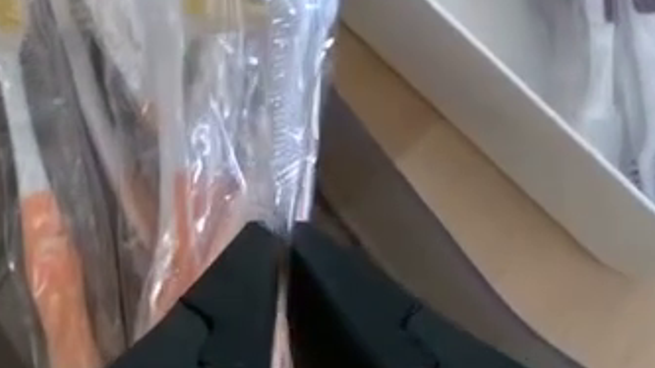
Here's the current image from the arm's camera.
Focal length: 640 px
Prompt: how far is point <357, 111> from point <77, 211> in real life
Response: 100 mm

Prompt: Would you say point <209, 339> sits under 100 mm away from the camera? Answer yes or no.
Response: yes

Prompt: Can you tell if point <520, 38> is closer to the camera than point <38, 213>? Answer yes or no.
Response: no

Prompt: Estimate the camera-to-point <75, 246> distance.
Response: 136 mm

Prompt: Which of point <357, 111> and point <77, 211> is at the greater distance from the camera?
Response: point <357, 111>

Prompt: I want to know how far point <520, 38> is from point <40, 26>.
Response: 149 mm

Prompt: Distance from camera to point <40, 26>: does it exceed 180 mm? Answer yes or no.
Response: no

